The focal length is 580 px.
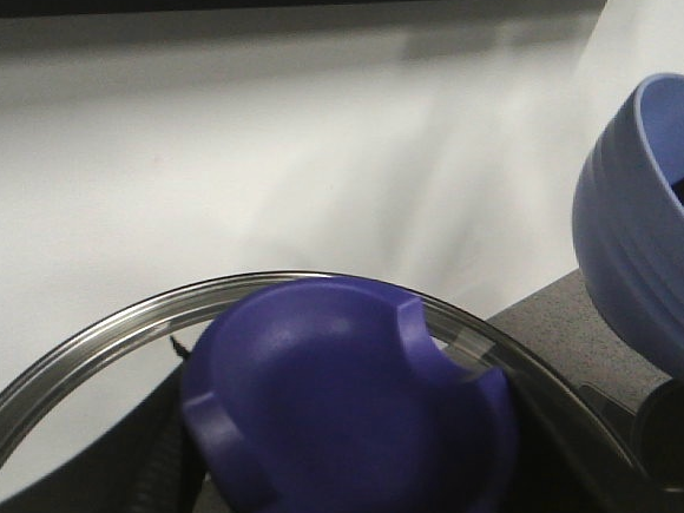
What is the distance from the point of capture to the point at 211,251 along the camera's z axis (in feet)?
0.98

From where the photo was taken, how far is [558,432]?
87mm

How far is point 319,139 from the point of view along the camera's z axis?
31.2 cm

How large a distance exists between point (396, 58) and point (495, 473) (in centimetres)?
26.8

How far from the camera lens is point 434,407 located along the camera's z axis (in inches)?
4.43

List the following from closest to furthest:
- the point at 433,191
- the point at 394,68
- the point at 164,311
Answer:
1. the point at 164,311
2. the point at 394,68
3. the point at 433,191

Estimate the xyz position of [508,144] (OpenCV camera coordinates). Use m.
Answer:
(0.127, -0.085, 0.437)

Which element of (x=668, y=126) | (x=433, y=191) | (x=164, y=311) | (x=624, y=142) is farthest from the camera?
(x=433, y=191)

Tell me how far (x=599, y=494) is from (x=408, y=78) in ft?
0.97

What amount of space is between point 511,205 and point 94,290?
1.107 feet

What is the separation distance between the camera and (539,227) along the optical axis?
0.53 metres

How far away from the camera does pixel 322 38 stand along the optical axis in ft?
0.93

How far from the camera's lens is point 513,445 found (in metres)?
0.10

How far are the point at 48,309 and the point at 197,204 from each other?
78 mm

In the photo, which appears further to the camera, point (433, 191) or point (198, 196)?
point (433, 191)

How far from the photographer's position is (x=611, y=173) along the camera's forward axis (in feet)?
0.70

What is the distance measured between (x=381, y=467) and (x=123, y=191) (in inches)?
7.51

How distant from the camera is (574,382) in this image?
49.0 cm

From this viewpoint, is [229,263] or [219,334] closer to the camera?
[219,334]

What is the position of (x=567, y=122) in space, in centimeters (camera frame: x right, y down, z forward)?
(18.7, -11.1, 47.7)

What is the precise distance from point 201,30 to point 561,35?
287 millimetres

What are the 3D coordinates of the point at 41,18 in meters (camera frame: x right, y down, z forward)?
(-0.103, -0.082, 0.202)

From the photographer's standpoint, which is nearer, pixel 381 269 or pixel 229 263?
pixel 229 263
